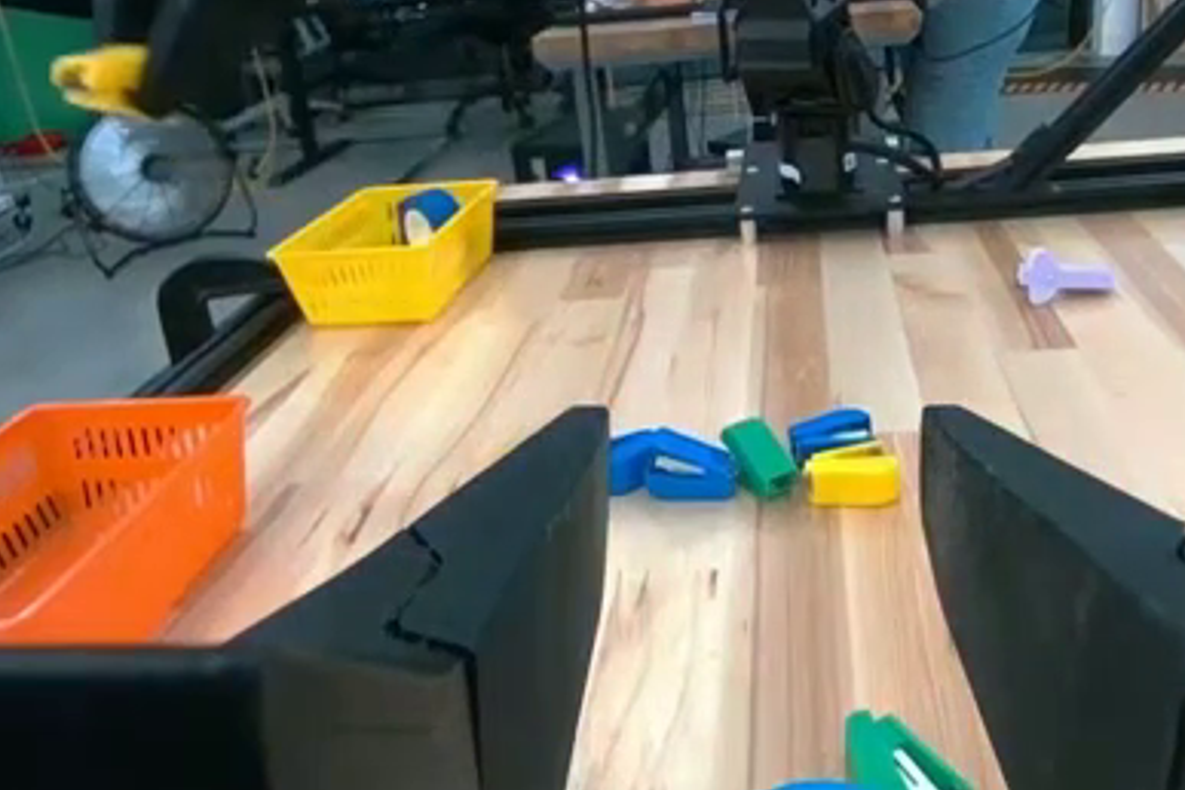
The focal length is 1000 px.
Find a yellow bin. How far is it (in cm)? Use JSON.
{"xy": [372, 280], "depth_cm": 64.2}
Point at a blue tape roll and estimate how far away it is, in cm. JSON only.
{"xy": [433, 206], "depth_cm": 71.8}
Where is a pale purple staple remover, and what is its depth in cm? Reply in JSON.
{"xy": [1051, 280], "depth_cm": 59.8}
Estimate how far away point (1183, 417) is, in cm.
45.0
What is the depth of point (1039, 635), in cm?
7.8
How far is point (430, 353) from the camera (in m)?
0.61
